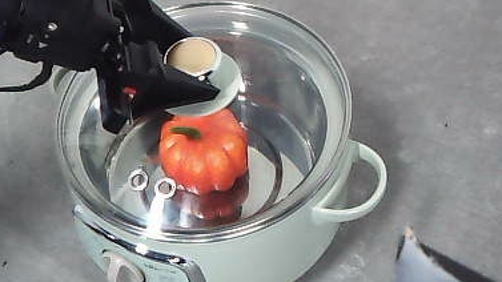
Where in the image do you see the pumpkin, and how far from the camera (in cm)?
(204, 150), 50.2 centimetres
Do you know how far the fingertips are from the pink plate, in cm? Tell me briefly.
I can't see the pink plate here.
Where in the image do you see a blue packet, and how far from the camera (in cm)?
This photo doesn't show any blue packet.
